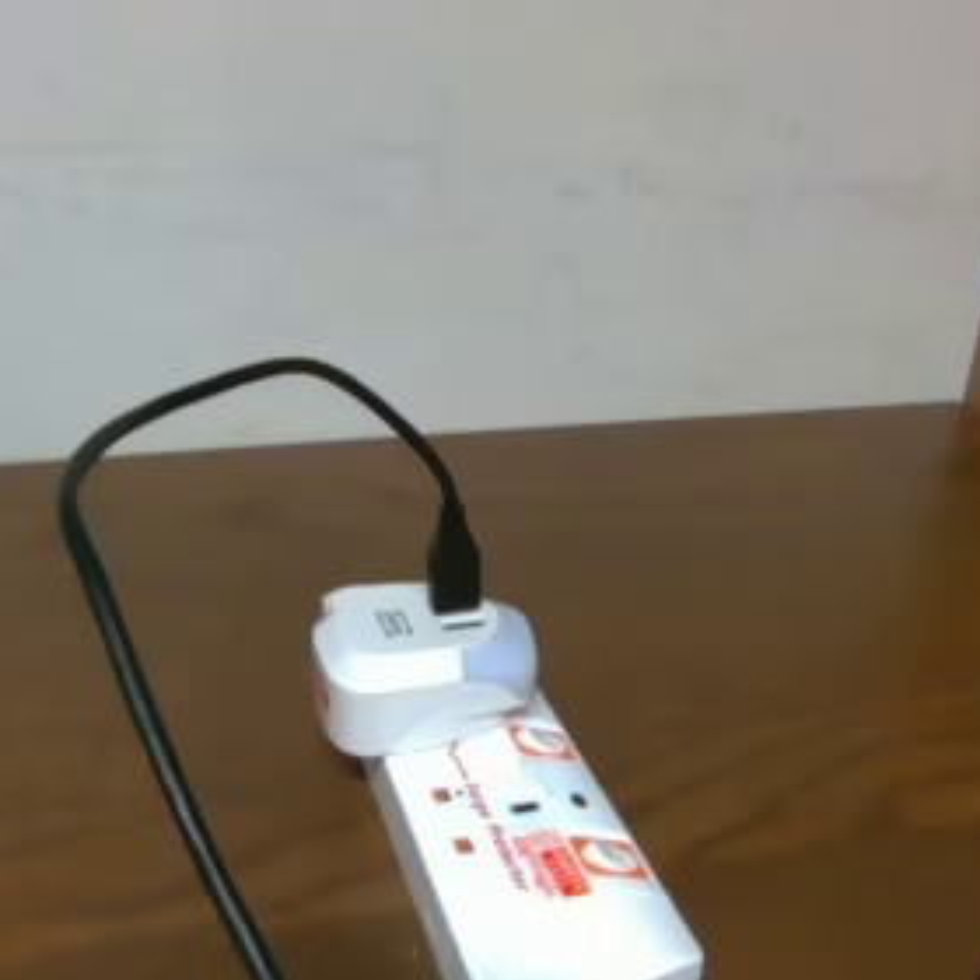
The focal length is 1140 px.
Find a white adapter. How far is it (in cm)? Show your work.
Pixel: (418, 670)
Opposite edges: (316, 670), (533, 670)
Size in pixels = 533 - 316 = 217 px
Actual size ≈ 6.8 cm
Distance = focal length * actual size / size in pixels = 1140 * 6.8 / 217 = 35.7 cm
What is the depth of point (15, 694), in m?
0.42
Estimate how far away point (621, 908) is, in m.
0.29
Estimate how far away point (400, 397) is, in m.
0.63
